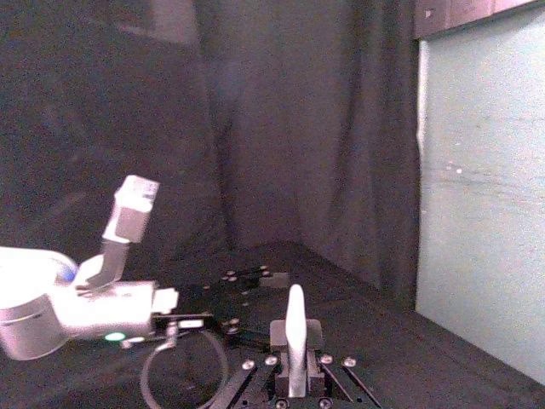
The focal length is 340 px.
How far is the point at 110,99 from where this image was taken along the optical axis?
2.168ft

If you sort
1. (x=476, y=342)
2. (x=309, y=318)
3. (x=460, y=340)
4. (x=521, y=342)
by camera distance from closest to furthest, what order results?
(x=460, y=340)
(x=309, y=318)
(x=521, y=342)
(x=476, y=342)

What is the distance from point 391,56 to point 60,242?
835mm

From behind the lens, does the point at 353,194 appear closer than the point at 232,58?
No

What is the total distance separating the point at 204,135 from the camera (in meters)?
0.742

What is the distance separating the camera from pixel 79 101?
2.112 ft

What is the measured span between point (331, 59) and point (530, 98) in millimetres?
397

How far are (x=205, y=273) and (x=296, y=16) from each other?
0.592 m

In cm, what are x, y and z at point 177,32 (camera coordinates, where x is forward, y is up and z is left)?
(67.0, 34.7, 19.0)

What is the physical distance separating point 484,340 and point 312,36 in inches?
31.04

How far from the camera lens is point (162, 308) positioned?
1.123 ft

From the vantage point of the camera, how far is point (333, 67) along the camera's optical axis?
0.773m

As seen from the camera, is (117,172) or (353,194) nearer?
(117,172)

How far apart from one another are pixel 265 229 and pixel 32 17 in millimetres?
628

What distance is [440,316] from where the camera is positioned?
84.9 centimetres

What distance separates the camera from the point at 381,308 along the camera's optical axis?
21.38 inches

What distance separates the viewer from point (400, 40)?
754mm

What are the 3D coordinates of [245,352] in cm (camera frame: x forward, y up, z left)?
(45.0, -19.8, 3.5)

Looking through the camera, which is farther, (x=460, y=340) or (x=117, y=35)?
(x=117, y=35)

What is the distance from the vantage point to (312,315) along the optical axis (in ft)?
1.773

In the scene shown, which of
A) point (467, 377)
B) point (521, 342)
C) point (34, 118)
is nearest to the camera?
point (467, 377)

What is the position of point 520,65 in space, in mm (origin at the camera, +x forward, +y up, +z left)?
(606, 255, -453)

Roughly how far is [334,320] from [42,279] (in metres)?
0.392
